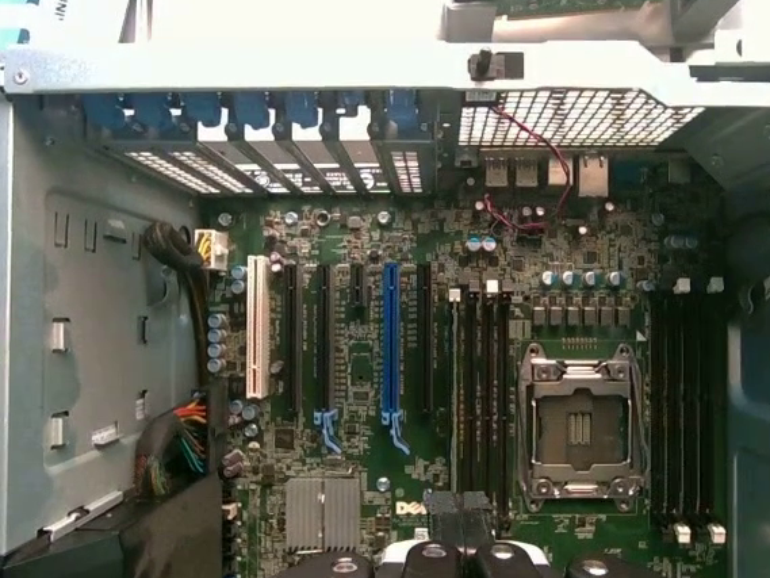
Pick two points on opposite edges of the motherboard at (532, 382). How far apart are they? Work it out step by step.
Actual size ~ 29.8 cm
Edges: (229, 386), (711, 381)
Size in pixels = sqrt((711 - 229)**2 + (386 - 381)**2) = 482 px
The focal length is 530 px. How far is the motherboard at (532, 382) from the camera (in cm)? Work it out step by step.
Distance from the camera = focal length * actual size / size in pixels = 530 * 29.8 / 482 = 32.8 cm
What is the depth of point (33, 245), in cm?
20.0
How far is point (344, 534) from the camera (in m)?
0.322
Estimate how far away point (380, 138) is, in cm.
22.6
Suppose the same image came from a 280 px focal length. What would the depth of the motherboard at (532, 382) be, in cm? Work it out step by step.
Distance from the camera = focal length * actual size / size in pixels = 280 * 29.8 / 482 = 17.3 cm
